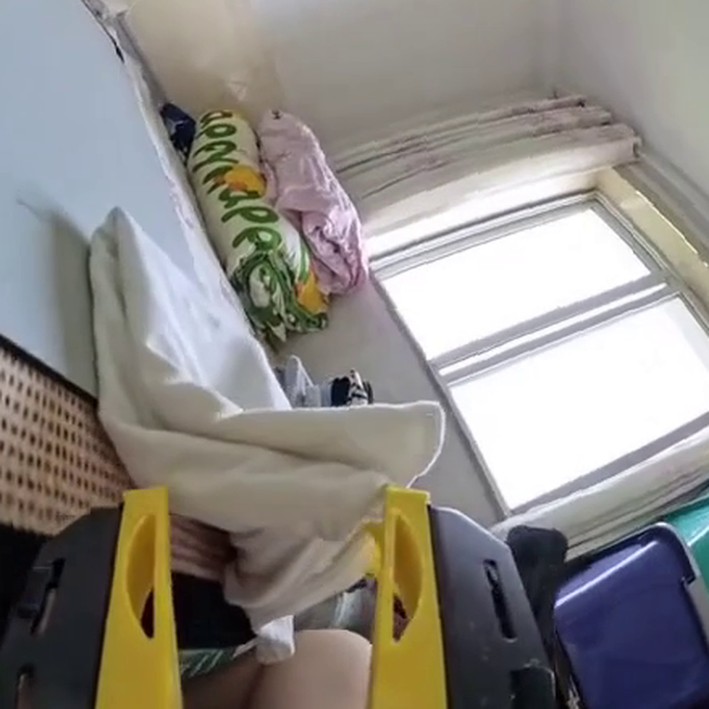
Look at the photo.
Which is more close to camera, the point at (346, 99) or the point at (462, 501)?
Answer: the point at (462, 501)
Which is more close to camera, the point at (480, 202) or the point at (514, 404)?
Answer: the point at (514, 404)
Which is more close to camera, the point at (495, 388) or the point at (572, 126)?
Answer: the point at (495, 388)
